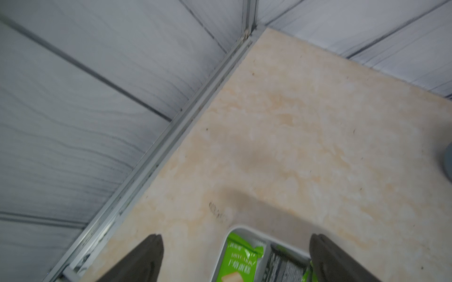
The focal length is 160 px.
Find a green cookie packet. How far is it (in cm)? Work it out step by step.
Pixel: (237, 268)
Endpoints: (223, 257), (256, 265)
Apparent size = sqrt((256 - 223)^2 + (265 - 257)^2) = 34 px
True size ≈ 4.4 cm
Depth = focal length * true size / apparent size = 160 * 4.4 / 34 = 20.7 cm
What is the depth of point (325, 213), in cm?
25.0
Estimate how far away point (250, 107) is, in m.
0.328
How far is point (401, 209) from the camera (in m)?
0.252
